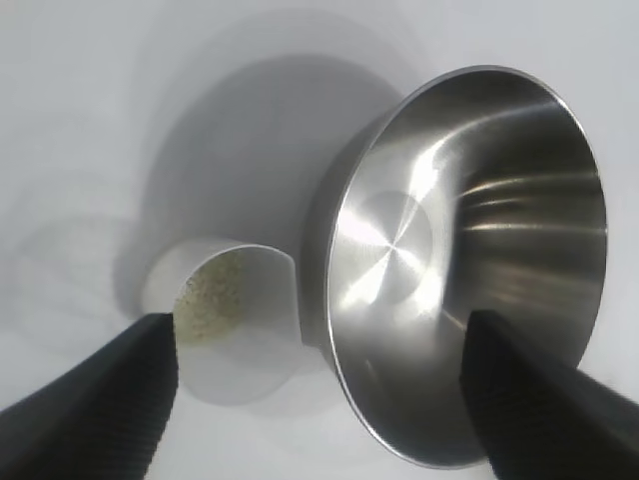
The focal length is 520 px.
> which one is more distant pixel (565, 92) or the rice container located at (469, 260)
Pixel (565, 92).
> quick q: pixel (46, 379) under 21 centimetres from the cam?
No.
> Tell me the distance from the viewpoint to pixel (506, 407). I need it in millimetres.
100 millimetres.
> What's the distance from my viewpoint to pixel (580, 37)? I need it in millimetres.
449 millimetres.
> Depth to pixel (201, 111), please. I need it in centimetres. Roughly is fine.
30 centimetres.
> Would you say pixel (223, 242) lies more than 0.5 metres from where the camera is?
No.
